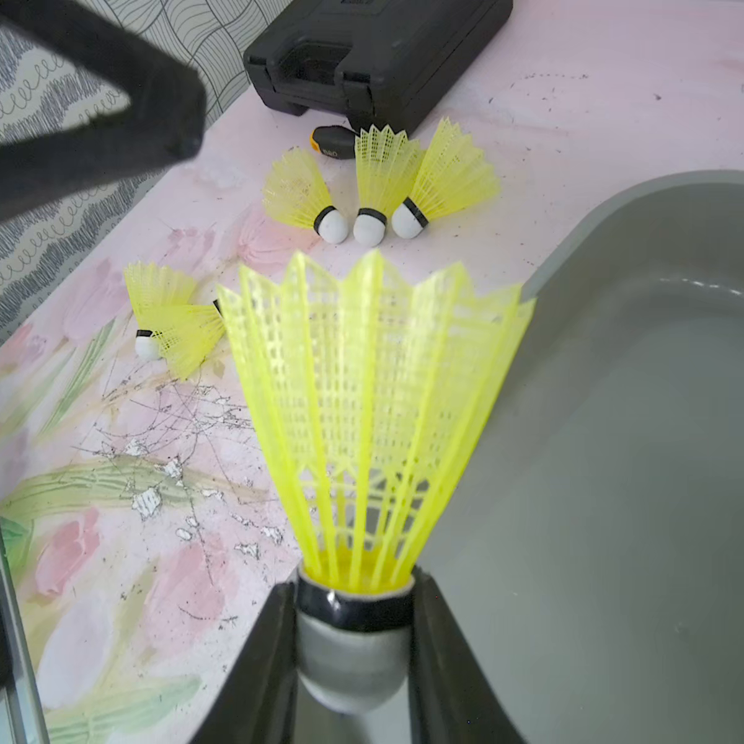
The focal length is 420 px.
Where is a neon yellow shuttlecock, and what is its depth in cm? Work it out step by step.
Position in the image: (386, 150)
Endpoints: (358, 185), (412, 186)
Apparent size = sqrt((412 - 358)^2 + (186 - 185)^2) = 54 px
Physical size: about 4.3 cm
Depth = focal length * physical size / apparent size = 420 * 4.3 / 54 = 33.4 cm
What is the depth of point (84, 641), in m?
0.291
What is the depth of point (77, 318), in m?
0.476
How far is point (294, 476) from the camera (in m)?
0.084
